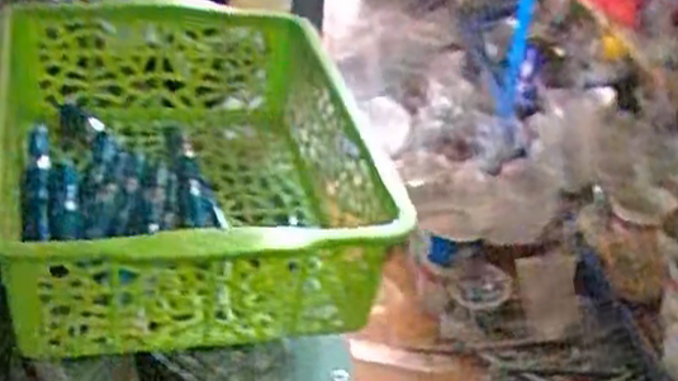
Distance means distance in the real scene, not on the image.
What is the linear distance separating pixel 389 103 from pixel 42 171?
82.35 inches

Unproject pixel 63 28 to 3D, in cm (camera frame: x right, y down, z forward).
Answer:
(-19.5, -11.5, 66.9)

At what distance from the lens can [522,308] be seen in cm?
179.0

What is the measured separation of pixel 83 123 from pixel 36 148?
0.247ft

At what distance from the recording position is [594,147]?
2217mm

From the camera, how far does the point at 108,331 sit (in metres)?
0.48

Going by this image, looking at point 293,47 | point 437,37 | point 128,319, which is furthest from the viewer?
point 437,37

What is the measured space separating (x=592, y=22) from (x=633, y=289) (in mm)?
922

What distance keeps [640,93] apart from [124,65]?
1747mm

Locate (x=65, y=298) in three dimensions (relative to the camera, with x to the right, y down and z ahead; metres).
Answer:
(-0.134, 0.053, 0.460)

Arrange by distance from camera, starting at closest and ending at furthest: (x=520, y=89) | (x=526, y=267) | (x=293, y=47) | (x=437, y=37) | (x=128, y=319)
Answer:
(x=128, y=319)
(x=293, y=47)
(x=526, y=267)
(x=520, y=89)
(x=437, y=37)

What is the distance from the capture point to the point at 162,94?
2.312 feet

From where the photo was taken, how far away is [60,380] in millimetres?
484

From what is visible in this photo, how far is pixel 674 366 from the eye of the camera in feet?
4.91

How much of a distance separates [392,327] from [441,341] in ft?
0.38

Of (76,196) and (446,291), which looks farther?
(446,291)

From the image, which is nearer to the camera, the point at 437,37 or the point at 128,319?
the point at 128,319

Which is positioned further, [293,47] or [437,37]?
[437,37]

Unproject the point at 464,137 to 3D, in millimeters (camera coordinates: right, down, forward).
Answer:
(323, -137, 2371)

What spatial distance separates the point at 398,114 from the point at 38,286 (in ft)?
7.21

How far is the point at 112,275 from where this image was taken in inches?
17.89

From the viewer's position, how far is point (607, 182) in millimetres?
1836

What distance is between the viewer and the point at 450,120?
240.6 centimetres
